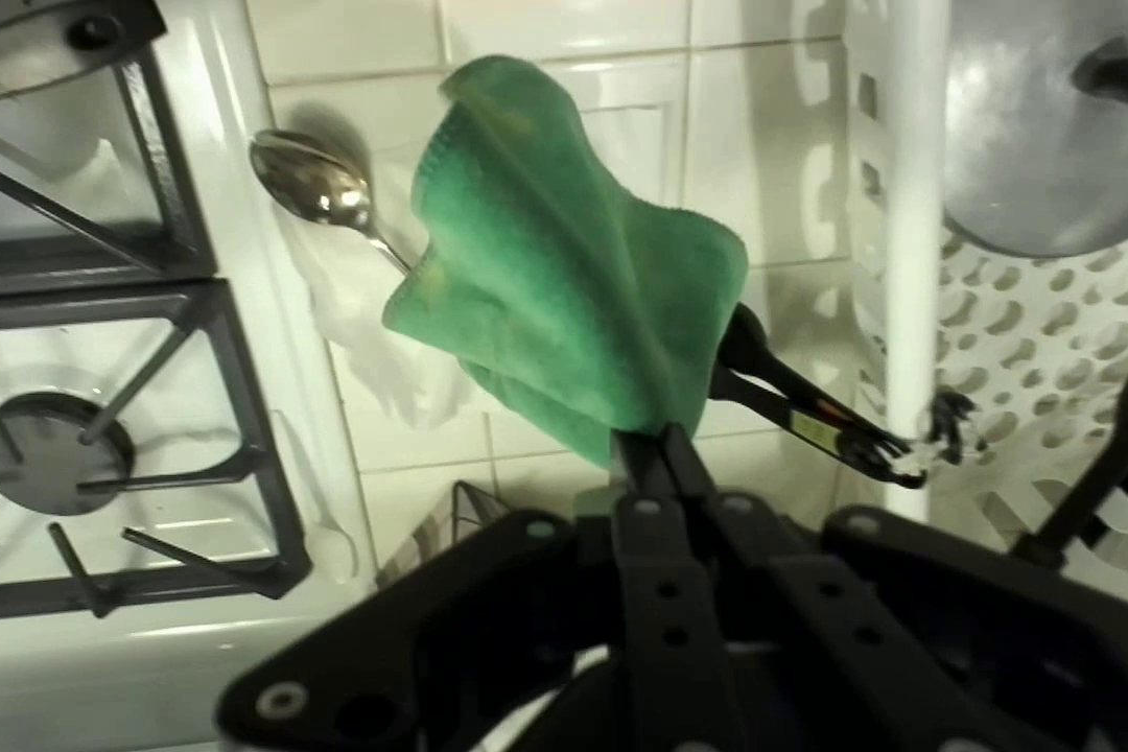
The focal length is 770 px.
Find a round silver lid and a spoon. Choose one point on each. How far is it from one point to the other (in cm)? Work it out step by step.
Round silver lid: at (1060, 179), depth ~ 33.6 cm
Spoon: at (313, 181), depth ~ 35.1 cm
Offset across the image ~ 33.1 cm
Depth offset = 35.1 - 33.6 = 1.5 cm
Total distance = sqrt(offset across the image**2 + depth offset**2) = sqrt(33.1**2 + 1.5**2) = 33.1 cm
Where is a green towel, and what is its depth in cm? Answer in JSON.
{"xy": [573, 285], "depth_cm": 15.9}
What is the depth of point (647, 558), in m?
0.106
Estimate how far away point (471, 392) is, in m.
0.441
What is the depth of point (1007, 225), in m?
0.346
